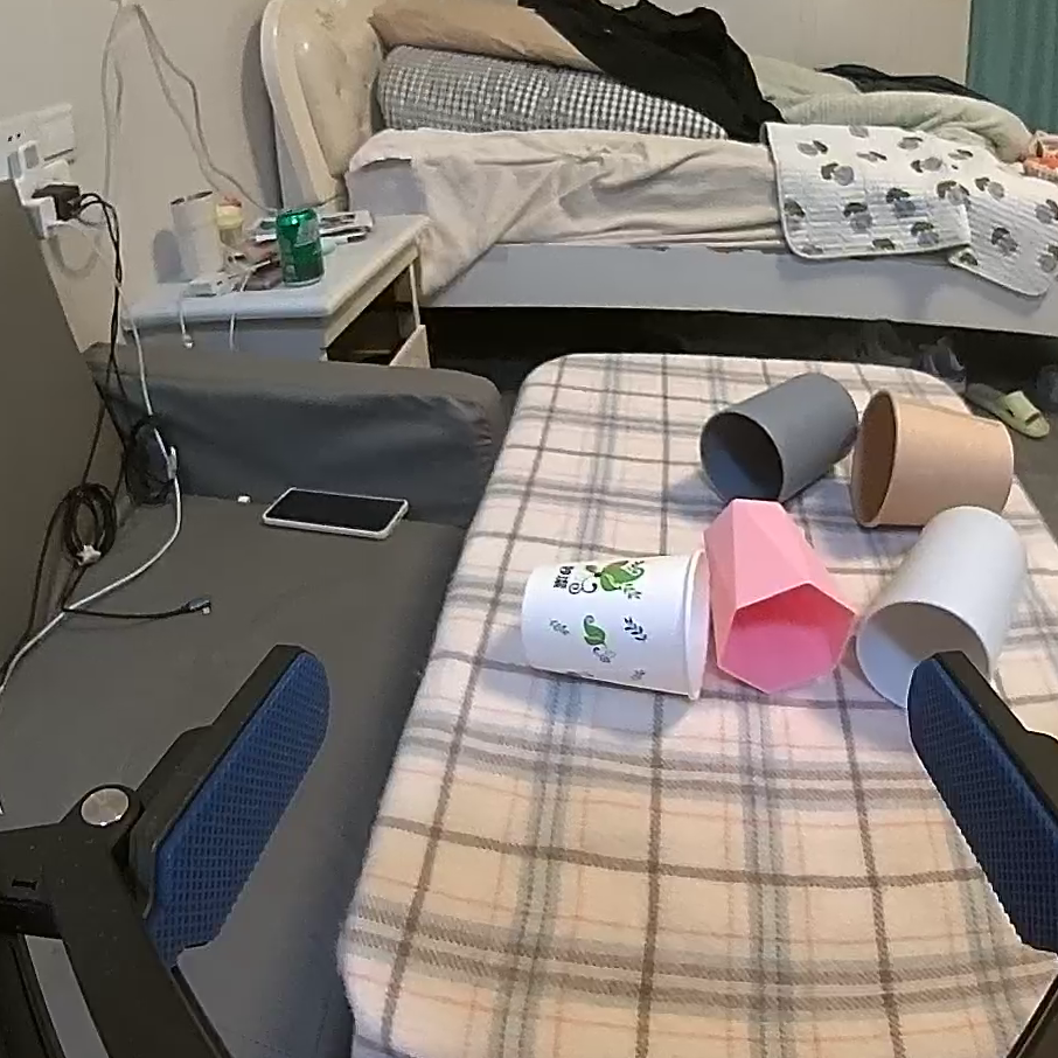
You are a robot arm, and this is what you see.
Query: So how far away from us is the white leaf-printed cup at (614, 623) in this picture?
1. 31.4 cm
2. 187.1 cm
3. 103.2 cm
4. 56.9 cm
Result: 1. 31.4 cm
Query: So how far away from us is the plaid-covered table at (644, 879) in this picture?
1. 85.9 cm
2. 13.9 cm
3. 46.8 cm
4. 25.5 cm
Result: 4. 25.5 cm
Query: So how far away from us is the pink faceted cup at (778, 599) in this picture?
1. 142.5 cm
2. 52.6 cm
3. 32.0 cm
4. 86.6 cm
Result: 3. 32.0 cm
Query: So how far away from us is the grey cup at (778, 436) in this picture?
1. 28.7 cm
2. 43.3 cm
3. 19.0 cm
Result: 2. 43.3 cm
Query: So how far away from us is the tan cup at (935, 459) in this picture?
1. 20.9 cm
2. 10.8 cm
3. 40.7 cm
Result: 3. 40.7 cm
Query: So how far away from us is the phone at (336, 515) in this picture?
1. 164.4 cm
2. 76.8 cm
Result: 2. 76.8 cm
